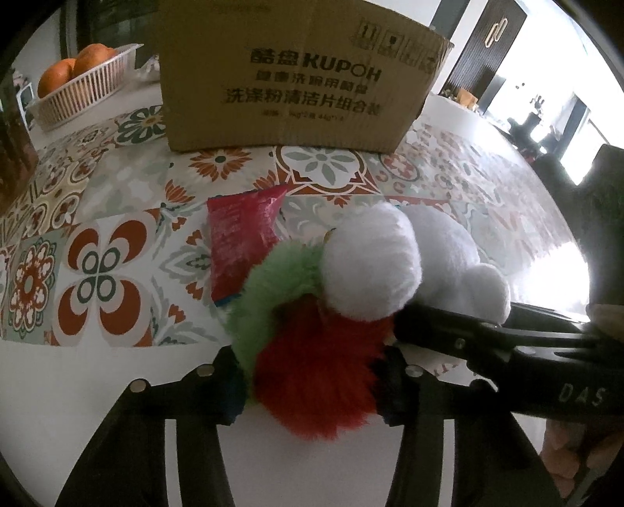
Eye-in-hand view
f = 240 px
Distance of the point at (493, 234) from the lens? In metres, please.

Depth: 0.227 m.

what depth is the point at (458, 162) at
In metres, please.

The point at (458, 162) sits about 0.293 m away.

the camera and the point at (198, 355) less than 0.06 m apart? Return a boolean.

False

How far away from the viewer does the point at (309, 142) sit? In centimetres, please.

I'd estimate 20.4 cm.

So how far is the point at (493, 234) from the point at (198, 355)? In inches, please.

They're about 12.5 in apart.

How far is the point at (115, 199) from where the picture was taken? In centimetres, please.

That's 14.3 cm.

